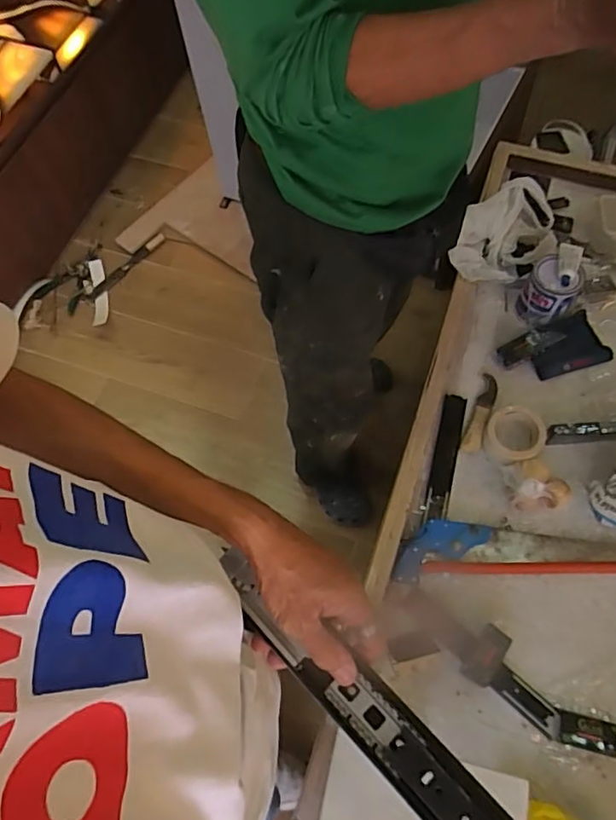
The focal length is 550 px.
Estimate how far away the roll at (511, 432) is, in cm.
106.8
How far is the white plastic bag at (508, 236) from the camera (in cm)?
124.1
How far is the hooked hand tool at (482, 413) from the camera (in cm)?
110.2
